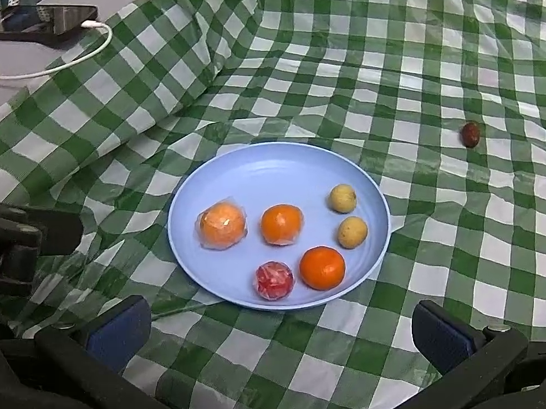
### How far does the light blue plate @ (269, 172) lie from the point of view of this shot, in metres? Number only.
0.433

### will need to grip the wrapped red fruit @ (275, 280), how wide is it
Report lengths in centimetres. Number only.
3.2

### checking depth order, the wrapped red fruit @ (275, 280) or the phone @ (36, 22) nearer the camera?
wrapped red fruit

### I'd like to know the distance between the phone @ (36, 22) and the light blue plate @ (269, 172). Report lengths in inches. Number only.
12.6

